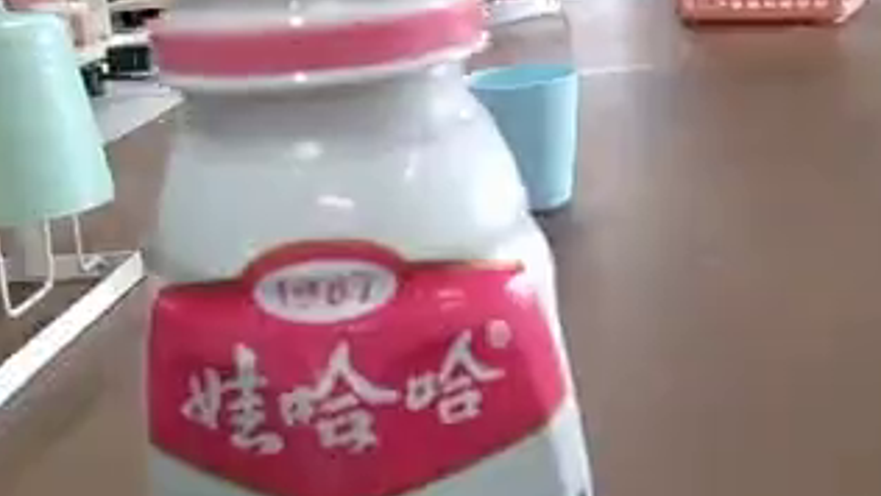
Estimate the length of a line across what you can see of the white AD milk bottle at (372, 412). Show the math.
Physical size ≈ 4.8 cm
Opposite edges: (149, 437), (576, 391)
Size in the image = √((576 − 149)² + (437 − 391)²) = 429 px
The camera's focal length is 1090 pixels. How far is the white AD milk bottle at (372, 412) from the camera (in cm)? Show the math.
Depth = focal length × physical size ÷ size in the image = 1090 × 4.8 ÷ 429 = 12.2 cm
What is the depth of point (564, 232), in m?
0.639
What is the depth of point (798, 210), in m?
0.646
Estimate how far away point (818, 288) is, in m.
0.528
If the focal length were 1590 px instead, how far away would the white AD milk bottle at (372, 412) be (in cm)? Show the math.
Depth = focal length × physical size ÷ size in the image = 1590 × 4.8 ÷ 429 = 17.8 cm
